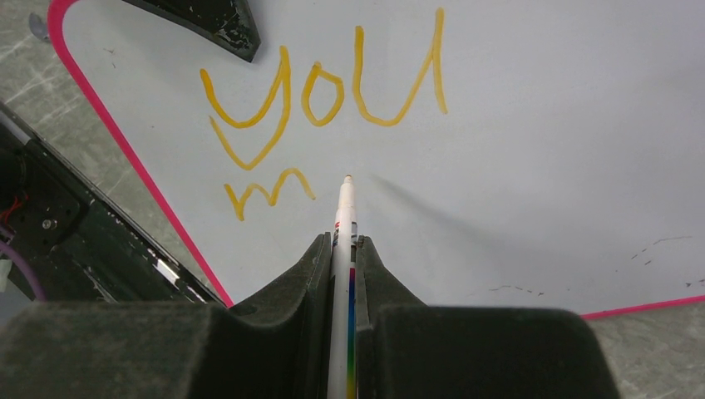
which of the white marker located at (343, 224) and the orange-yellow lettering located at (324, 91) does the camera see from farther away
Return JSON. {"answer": "orange-yellow lettering"}
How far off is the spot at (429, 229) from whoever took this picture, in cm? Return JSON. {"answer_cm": 23.2}
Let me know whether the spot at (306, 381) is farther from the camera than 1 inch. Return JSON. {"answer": true}
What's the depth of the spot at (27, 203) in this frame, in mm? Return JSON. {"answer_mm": 392}
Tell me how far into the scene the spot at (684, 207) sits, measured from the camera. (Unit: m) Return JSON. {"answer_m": 0.227}
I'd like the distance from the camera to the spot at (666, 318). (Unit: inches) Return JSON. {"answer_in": 11.9}
